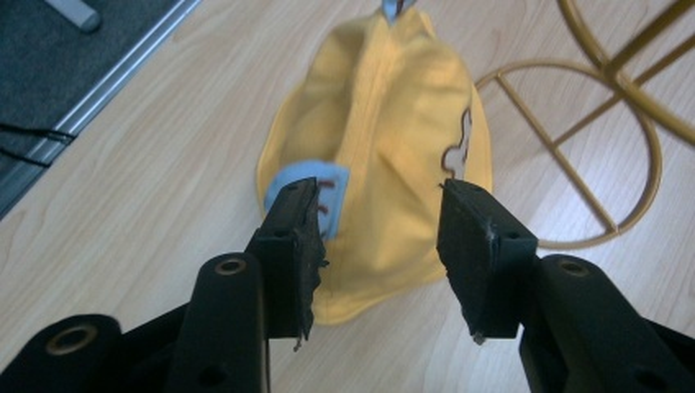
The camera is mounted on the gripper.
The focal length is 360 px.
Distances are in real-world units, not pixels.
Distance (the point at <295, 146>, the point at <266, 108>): 5.2 in.
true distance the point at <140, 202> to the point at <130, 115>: 3.3 in.
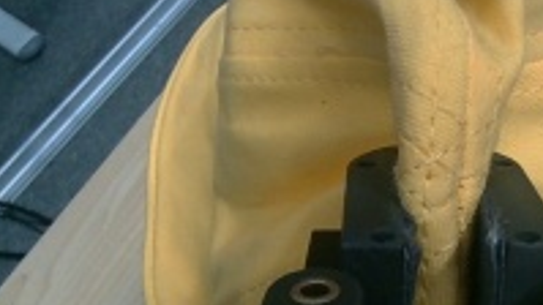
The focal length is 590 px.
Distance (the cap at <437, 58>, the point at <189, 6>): 54.9 in.
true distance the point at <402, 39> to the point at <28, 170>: 53.3 in.
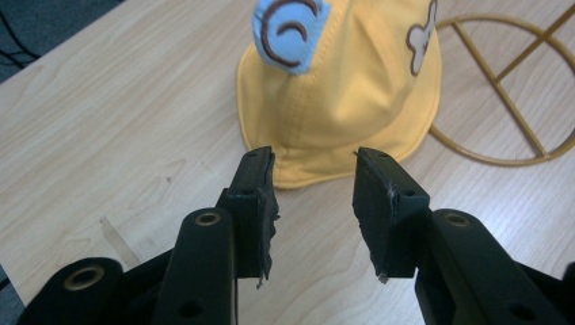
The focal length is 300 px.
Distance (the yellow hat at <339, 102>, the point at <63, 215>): 9.8 in.
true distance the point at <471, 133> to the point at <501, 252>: 9.1 in.
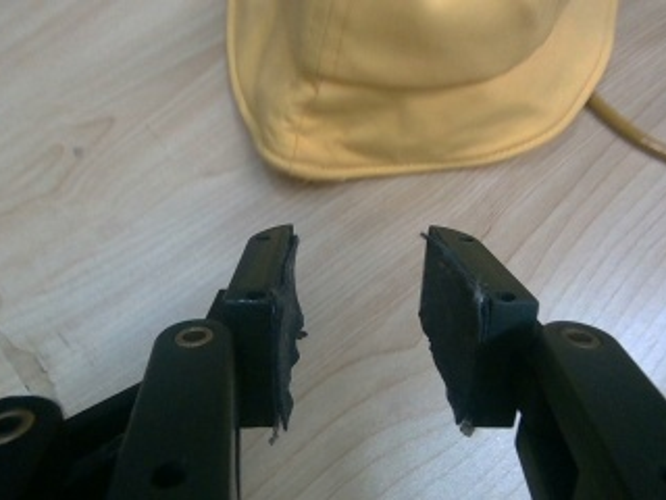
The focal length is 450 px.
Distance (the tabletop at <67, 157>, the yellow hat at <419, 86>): 6.1 in.
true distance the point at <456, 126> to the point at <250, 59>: 3.8 in.
